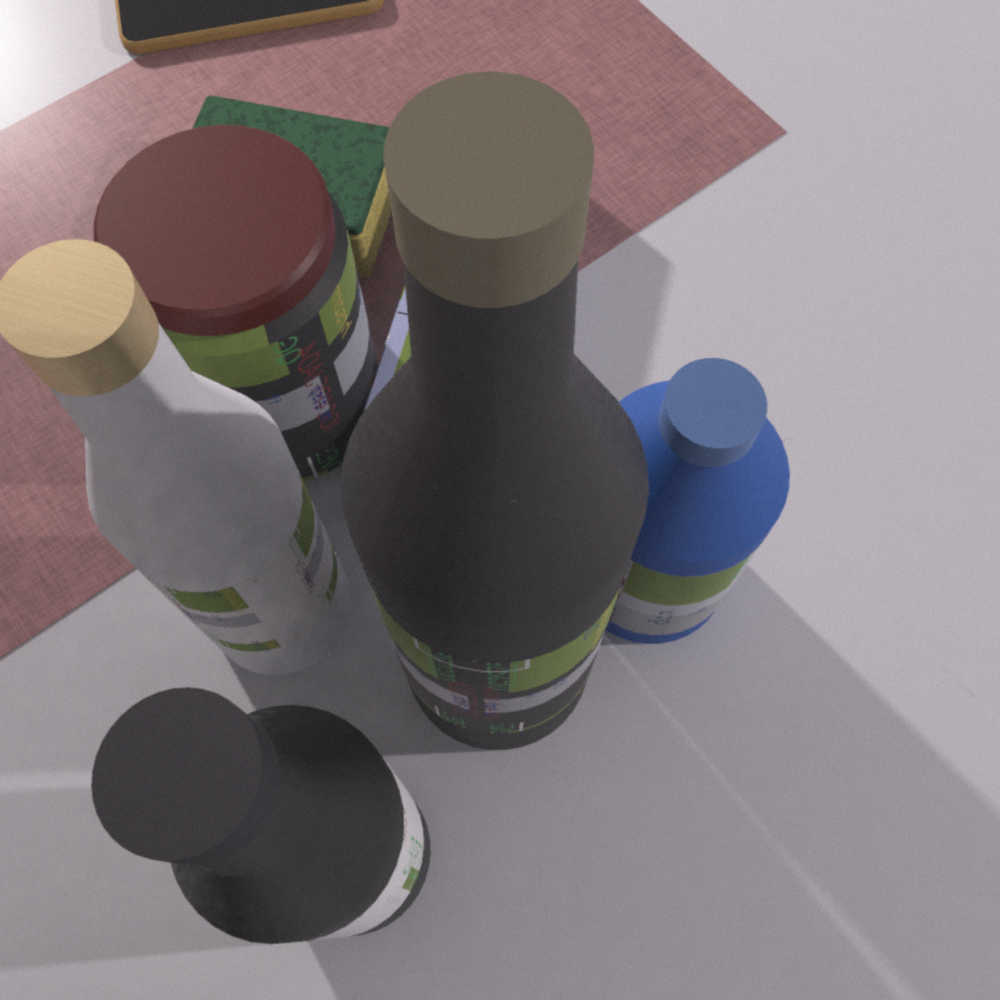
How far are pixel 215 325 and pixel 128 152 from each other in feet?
0.809

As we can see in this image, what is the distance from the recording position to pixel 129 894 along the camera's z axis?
388mm

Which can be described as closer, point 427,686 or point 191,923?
point 427,686

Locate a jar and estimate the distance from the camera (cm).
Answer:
(250, 277), 33.2 cm

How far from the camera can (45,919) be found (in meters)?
0.384

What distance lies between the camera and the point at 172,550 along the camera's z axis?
11.28 inches

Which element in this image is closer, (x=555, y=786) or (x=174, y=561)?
(x=174, y=561)

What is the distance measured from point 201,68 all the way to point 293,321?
0.909 feet

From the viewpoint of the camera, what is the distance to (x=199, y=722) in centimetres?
18.3

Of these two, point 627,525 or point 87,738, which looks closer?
point 627,525

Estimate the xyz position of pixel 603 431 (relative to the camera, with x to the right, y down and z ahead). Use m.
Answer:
(0.022, -0.015, 0.219)

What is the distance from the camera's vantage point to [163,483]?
0.267 m

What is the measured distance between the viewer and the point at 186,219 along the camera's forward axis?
0.341 metres

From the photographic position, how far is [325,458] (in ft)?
1.429

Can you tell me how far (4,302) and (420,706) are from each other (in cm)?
23.8

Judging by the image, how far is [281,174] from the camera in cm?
34.9

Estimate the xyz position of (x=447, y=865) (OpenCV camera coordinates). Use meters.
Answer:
(-0.020, 0.141, 0.391)

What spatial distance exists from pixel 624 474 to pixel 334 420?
0.207 m
